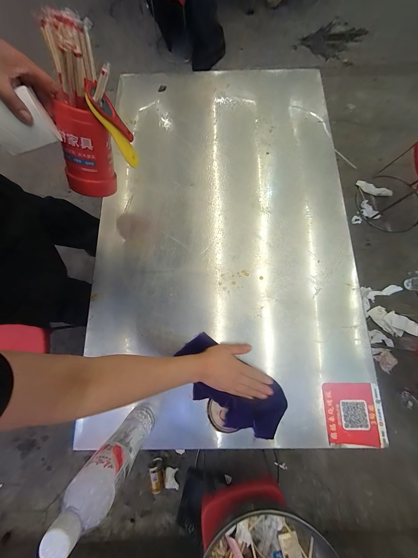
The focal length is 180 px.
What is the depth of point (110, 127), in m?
0.337
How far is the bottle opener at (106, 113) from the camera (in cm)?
33.3
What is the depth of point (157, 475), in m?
0.745
